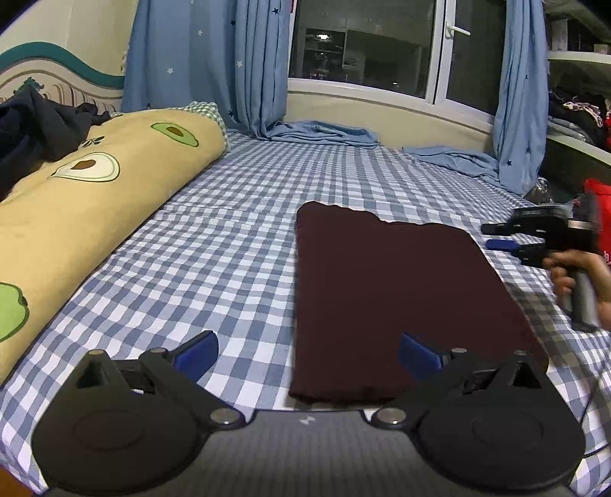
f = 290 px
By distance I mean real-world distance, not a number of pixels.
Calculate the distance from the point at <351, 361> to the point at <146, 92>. ~1682 mm
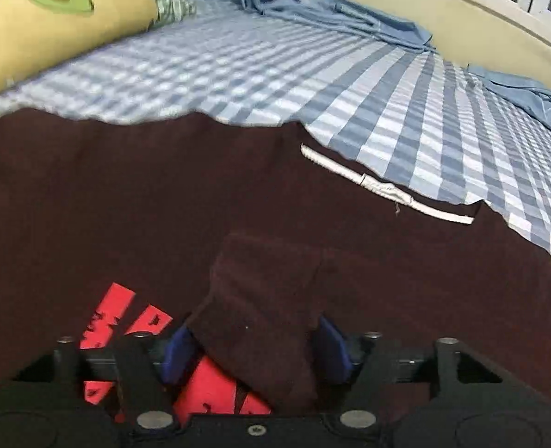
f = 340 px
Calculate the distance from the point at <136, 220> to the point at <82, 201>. ~49 mm
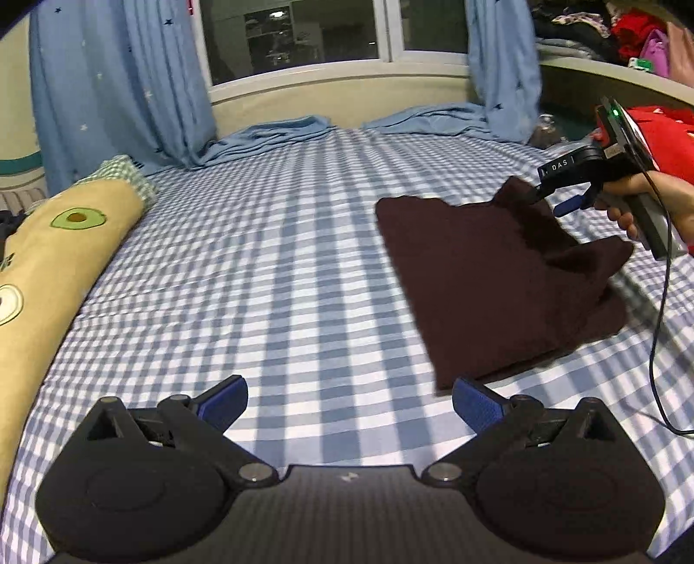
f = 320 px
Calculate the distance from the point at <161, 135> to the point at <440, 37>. ~1305 mm
